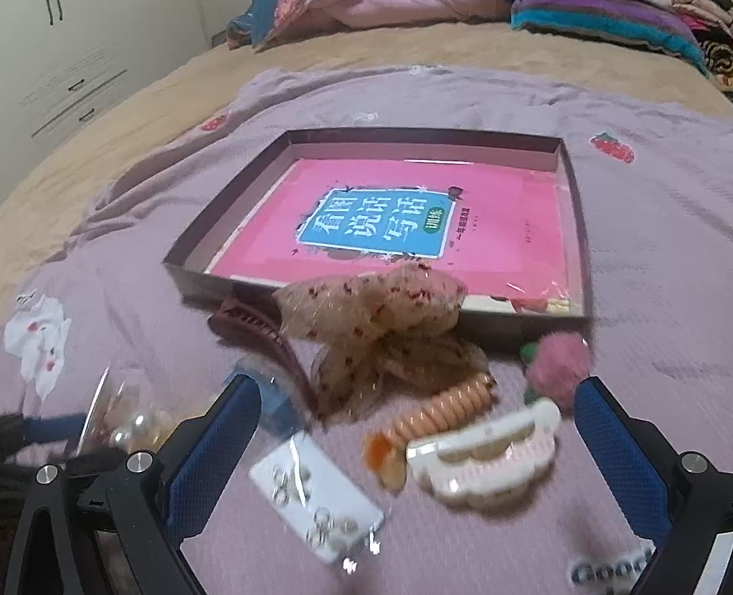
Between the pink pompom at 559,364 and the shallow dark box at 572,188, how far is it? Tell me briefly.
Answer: Somewhere around 0.169m.
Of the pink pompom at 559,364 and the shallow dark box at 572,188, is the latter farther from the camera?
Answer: Yes
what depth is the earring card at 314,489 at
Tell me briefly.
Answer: That's 0.175m.
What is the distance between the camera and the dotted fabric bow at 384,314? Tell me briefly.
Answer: Close to 0.182m.
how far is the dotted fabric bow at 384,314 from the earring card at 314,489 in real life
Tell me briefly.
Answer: About 0.096m apart.
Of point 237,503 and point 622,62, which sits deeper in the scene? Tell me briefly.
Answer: Point 622,62 is the more distant one.
